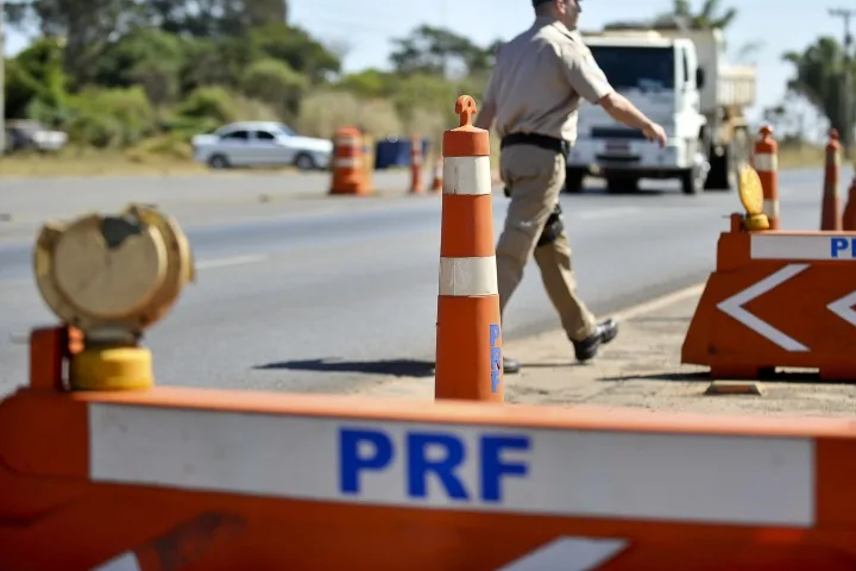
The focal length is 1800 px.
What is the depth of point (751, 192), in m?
7.832
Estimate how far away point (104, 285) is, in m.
3.297
